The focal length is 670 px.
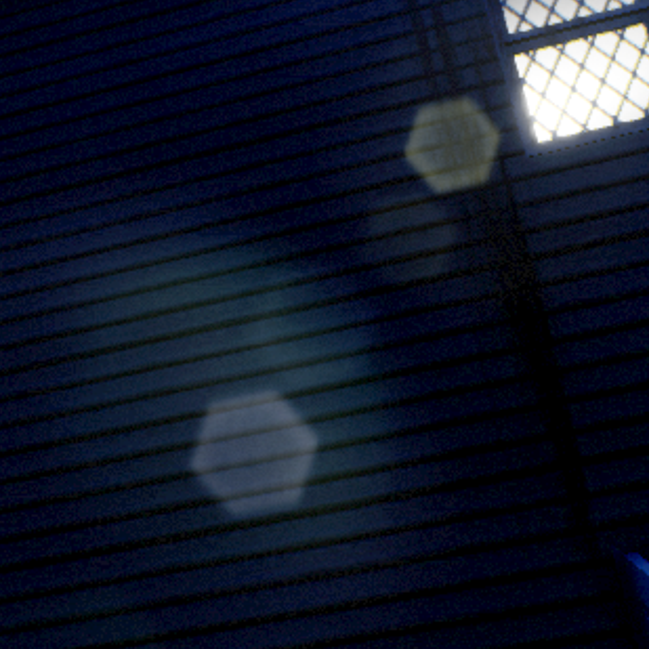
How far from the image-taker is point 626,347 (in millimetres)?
3639

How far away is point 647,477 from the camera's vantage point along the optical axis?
3.51 metres

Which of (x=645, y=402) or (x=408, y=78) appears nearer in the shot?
(x=645, y=402)

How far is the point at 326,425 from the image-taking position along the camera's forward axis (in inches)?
155

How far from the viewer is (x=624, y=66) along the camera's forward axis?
731 cm

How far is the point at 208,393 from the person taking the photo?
4.13 metres

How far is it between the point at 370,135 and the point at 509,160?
89cm

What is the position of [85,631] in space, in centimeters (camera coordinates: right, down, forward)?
(-133, 171, 403)

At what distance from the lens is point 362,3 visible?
438 cm

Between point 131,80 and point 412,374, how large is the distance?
282 cm

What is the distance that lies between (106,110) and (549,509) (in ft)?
12.5

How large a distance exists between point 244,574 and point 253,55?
10.7 feet

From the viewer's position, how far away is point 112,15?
15.7 feet

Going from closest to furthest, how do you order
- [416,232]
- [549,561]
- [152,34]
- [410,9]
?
[549,561]
[416,232]
[410,9]
[152,34]

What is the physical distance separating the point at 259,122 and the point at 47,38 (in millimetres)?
1814

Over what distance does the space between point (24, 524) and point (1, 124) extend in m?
2.71

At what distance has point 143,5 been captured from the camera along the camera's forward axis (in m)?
4.76

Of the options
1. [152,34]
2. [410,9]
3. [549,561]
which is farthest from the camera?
[152,34]

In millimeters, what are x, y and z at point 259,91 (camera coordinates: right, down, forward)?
(-424, -1569, 4428)

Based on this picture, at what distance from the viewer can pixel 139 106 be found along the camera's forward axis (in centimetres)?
461

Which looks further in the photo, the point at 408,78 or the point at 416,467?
the point at 408,78

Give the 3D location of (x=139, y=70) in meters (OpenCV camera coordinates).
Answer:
(-1.28, -1.78, 4.66)
